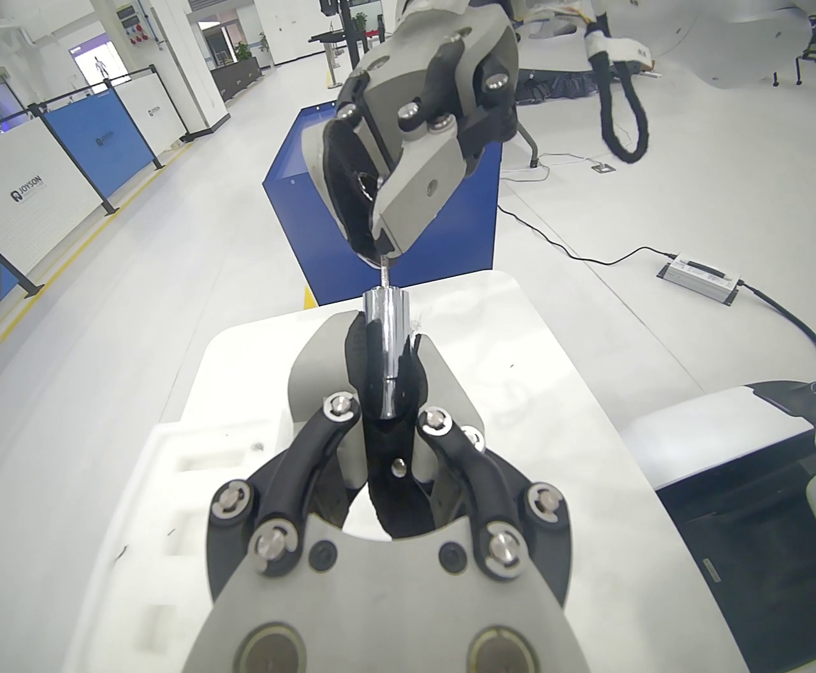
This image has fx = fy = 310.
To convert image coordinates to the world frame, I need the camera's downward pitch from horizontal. 47 deg
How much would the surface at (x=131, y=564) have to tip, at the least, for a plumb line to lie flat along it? 82 deg
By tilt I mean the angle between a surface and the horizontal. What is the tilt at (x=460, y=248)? 88 deg
